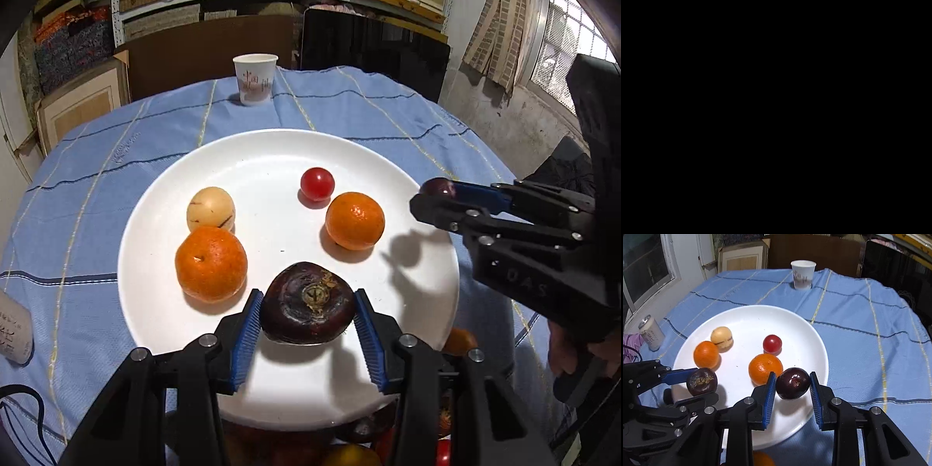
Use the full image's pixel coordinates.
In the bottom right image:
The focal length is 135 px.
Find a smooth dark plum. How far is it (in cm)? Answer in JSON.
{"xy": [792, 383], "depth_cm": 10.6}
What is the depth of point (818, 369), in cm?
17.8
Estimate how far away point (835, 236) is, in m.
0.846
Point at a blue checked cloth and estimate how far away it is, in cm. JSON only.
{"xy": [857, 328], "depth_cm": 27.6}
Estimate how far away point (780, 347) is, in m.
0.210
